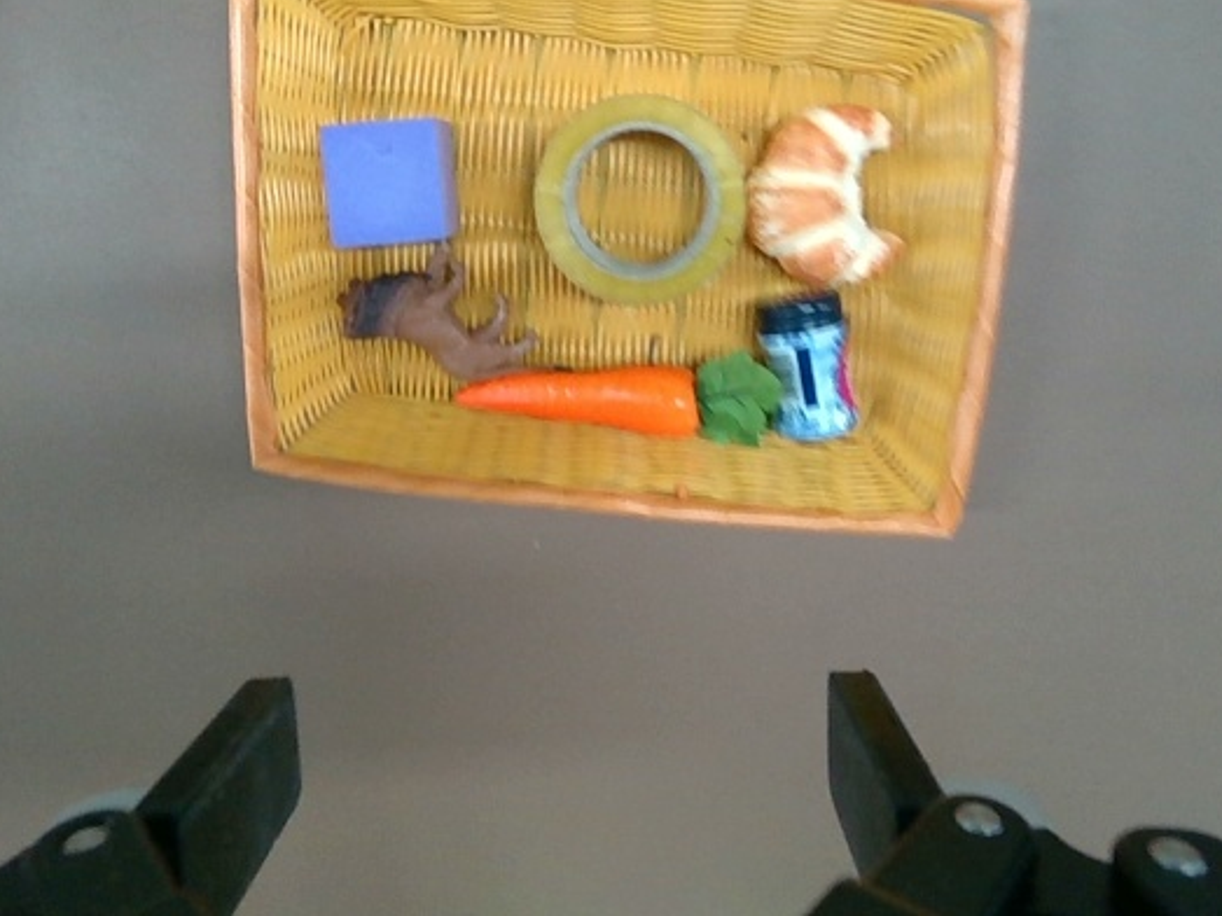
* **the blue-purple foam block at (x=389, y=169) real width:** 6.6 cm
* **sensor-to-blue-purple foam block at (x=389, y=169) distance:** 46.1 cm
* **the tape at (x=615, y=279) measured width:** 11.1 cm
